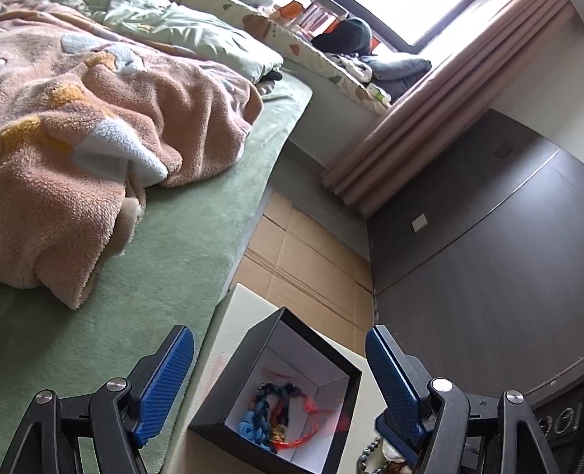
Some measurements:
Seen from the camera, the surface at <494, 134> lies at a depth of 113 centimetres.
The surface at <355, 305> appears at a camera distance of 118 centimetres.
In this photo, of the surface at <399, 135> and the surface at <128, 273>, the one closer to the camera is the surface at <128, 273>.
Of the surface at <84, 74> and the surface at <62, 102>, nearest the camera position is the surface at <62, 102>.
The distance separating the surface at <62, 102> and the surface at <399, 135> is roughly 151 centimetres.
